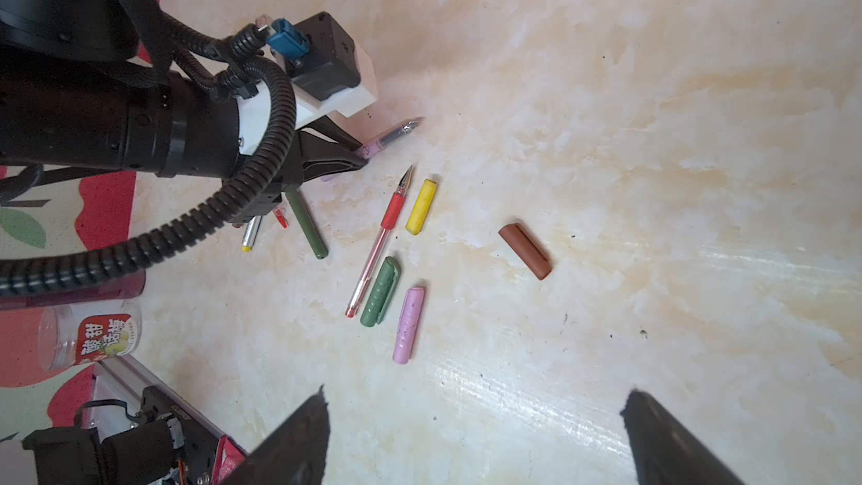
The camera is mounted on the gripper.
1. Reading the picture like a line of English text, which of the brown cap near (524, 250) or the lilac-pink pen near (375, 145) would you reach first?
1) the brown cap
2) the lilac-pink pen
2
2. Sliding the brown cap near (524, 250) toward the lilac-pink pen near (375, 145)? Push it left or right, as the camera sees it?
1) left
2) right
1
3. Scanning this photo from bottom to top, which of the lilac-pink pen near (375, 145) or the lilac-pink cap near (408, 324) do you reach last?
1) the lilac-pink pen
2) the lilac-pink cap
1
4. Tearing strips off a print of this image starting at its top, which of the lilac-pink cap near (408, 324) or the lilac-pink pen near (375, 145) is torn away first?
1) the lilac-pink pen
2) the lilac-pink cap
1
